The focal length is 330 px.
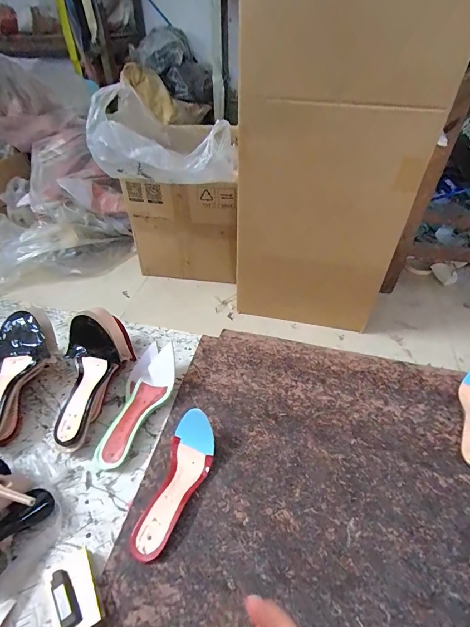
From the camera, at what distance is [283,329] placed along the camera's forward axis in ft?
2.726

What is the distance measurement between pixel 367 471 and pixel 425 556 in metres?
0.129

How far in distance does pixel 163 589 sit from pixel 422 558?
373 millimetres

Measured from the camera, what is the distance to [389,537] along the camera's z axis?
1.652 feet

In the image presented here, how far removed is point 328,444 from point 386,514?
13.3cm

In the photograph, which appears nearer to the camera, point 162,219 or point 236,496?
point 236,496

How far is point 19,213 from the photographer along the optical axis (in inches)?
41.15

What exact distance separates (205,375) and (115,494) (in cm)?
27.0

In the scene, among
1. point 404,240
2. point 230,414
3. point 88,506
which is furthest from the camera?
point 404,240

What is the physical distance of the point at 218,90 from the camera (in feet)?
4.565

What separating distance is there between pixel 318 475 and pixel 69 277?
0.825m

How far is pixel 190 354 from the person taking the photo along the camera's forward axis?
2.491ft

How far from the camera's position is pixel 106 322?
0.668m

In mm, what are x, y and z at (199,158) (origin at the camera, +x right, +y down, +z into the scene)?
(-72, -314, 675)

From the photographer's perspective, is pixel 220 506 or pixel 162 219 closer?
pixel 220 506

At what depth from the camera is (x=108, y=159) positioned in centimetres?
66.6

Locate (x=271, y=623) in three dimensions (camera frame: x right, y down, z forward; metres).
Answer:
(0.025, 0.212, 0.228)

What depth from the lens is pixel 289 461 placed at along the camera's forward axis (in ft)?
1.919

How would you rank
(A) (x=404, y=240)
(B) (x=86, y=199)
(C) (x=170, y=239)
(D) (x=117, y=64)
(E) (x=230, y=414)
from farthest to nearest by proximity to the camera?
(D) (x=117, y=64) → (B) (x=86, y=199) → (C) (x=170, y=239) → (A) (x=404, y=240) → (E) (x=230, y=414)

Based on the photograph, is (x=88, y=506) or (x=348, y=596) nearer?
(x=348, y=596)

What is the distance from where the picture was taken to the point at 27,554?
48.6cm

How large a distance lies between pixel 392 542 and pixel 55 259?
3.225 ft

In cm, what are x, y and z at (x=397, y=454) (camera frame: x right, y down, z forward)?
(28.9, 25.1, 59.2)
